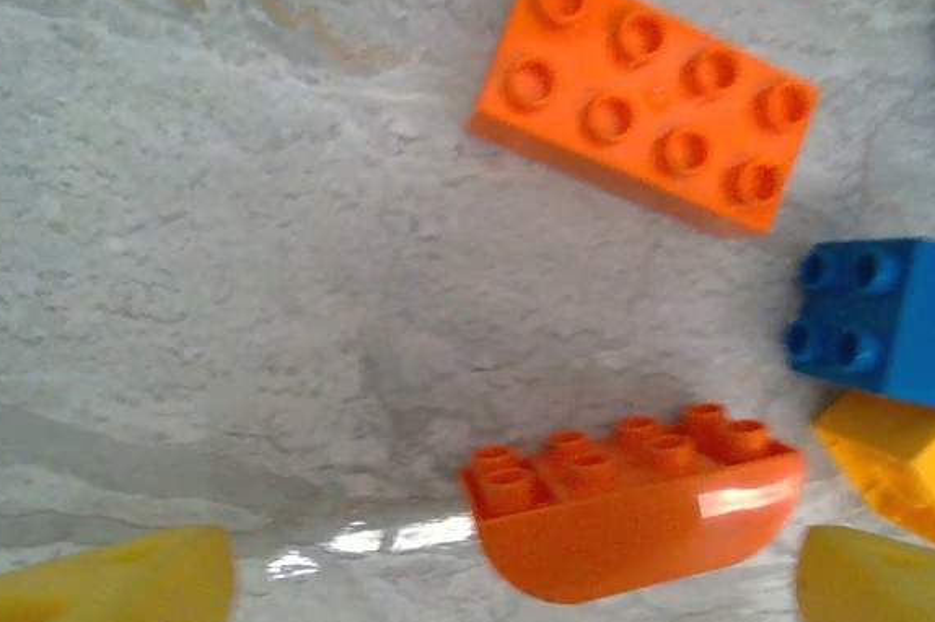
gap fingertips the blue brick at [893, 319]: 8.7 cm.
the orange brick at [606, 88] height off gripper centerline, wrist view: Up 6.0 cm.
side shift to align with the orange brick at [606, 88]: Right 1.7 cm.
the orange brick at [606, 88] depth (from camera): 11.9 cm.
